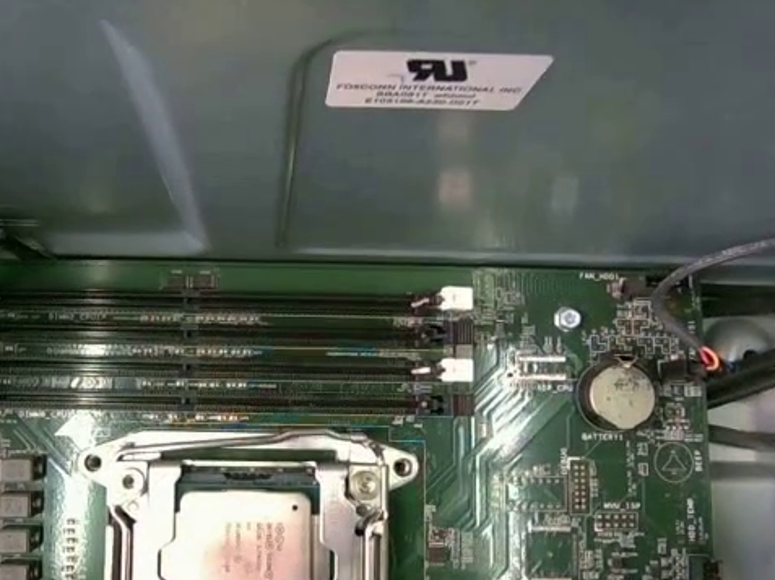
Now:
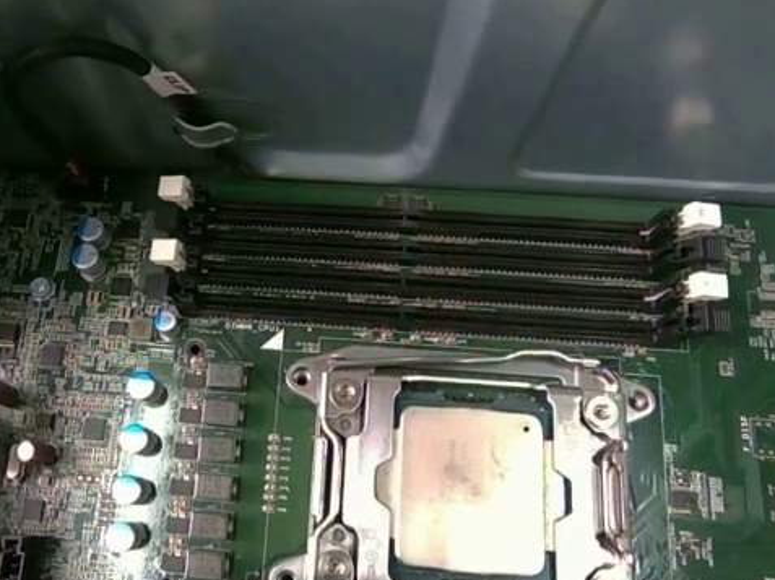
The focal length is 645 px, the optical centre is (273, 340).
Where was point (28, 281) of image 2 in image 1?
out of view
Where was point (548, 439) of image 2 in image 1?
[315, 514]
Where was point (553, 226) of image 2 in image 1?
[330, 300]
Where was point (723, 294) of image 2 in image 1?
[469, 379]
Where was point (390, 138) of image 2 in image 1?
[161, 227]
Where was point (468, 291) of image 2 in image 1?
[249, 370]
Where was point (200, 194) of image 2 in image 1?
out of view
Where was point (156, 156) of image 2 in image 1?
out of view
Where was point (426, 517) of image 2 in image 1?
out of view
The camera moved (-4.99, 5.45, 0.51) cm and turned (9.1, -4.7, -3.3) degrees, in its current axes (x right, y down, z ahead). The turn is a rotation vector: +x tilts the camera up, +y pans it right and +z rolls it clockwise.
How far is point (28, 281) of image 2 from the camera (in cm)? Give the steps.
Same point in image 1: out of view, so can't triangulate
Depth: about 19.9 cm
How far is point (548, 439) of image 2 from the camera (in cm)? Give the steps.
Same point in image 1: (315, 514)
Lens distortion: small
With the camera's turn undone = (315, 514) rotated by (-9.1, 4.7, 3.3) degrees = (359, 636)
Parallax in y = 636 - 439 = 197 px
Pixels from centre = 636 - 340 = 296 px
Depth = (focal length * move down - pixels from centre * move ahead) / parallax = (645 * 5.45 - 296 * 0.51) / 197 = (3515.25 - 150.96) / 197 = 3364.29 / 197 = 17.1 cm
